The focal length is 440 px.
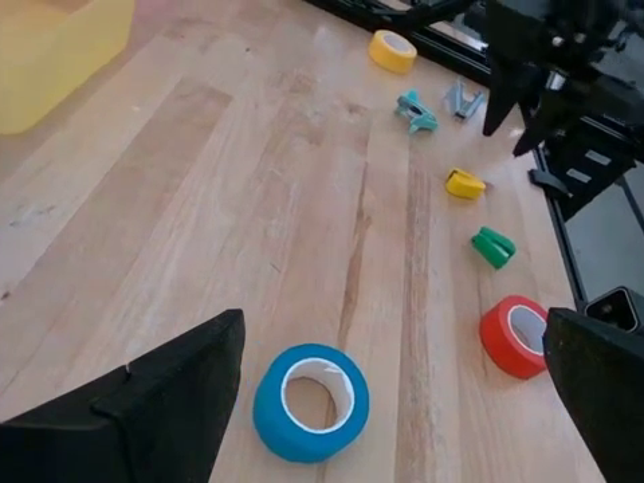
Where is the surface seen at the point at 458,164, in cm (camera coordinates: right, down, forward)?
(15.4, -8.7, 48.3)

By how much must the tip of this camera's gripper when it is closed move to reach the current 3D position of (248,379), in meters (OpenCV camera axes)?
(-0.059, 0.060, 0.146)

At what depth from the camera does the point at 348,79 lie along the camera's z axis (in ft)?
1.690

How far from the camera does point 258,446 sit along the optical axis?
0.233 meters

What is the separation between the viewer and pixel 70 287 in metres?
0.255

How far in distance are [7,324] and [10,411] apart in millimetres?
46

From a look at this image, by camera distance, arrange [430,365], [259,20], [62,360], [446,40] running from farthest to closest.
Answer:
1. [446,40]
2. [259,20]
3. [430,365]
4. [62,360]

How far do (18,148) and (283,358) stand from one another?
9.03 inches

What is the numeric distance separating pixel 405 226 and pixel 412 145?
129mm

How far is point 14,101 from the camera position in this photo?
0.944ft

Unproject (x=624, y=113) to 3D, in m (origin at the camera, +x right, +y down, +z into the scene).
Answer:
(0.213, -0.090, 0.291)

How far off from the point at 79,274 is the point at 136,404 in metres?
0.228

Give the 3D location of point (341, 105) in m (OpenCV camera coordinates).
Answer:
(0.022, -0.148, 0.474)

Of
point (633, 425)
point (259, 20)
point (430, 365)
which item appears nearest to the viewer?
point (633, 425)

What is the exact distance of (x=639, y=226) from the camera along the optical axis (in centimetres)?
257.0

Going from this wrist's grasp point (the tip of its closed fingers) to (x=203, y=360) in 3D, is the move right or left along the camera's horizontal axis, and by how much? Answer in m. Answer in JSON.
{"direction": "left", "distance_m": 0.040}

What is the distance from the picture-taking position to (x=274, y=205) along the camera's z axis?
13.72 inches

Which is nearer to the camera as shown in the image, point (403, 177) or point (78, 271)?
point (78, 271)

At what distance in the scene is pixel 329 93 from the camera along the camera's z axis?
0.481m

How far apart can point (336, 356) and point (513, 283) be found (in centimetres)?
21.8

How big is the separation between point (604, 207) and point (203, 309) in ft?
9.641

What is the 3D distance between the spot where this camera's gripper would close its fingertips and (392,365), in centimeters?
19.7

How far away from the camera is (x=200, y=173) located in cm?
34.3

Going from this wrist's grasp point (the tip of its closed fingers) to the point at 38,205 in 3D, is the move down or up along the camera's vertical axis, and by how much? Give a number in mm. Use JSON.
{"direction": "up", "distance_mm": 42}

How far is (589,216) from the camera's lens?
242.7 cm

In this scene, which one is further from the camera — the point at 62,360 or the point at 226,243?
the point at 226,243

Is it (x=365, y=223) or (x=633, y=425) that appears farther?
(x=365, y=223)
